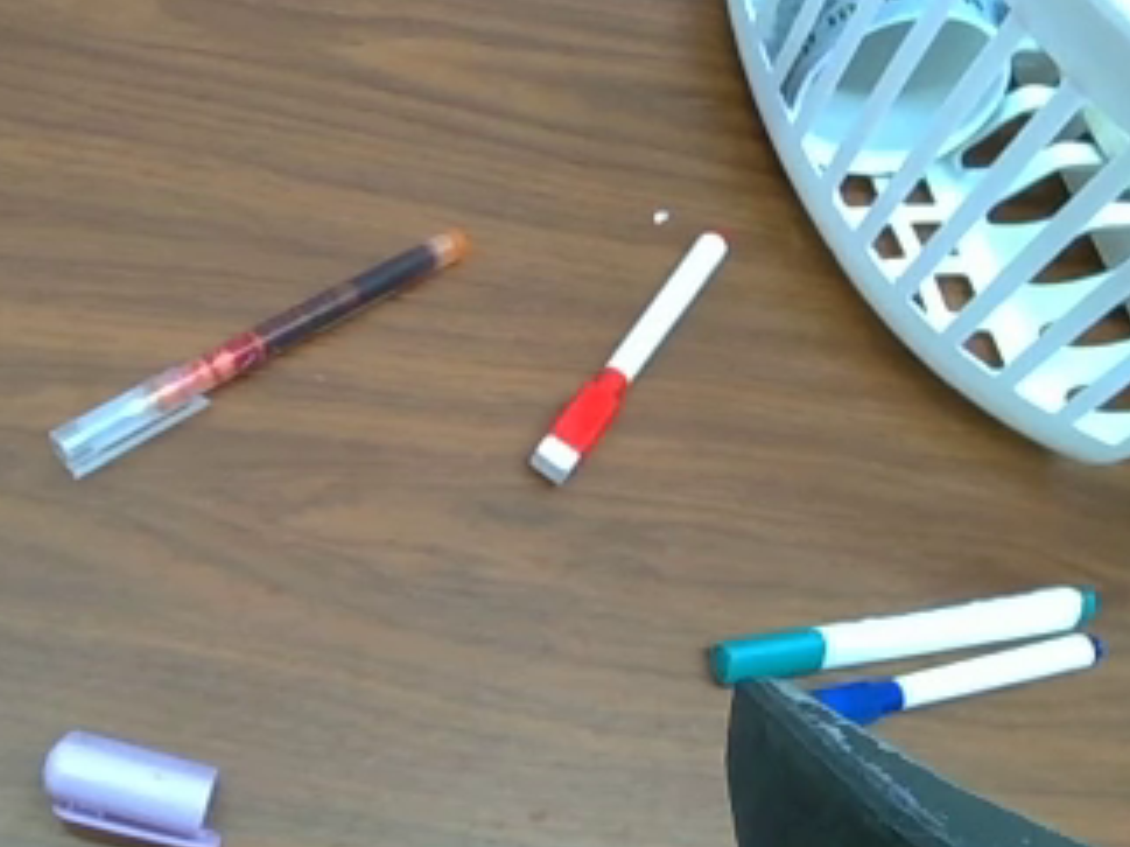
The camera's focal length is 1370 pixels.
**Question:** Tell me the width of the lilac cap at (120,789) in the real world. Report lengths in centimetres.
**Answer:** 2.2 centimeters.

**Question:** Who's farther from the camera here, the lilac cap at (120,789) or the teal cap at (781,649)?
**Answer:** The teal cap.

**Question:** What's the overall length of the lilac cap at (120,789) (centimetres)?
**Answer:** 3.9 centimeters.

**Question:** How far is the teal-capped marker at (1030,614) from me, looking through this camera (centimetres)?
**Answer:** 39.9 centimeters.

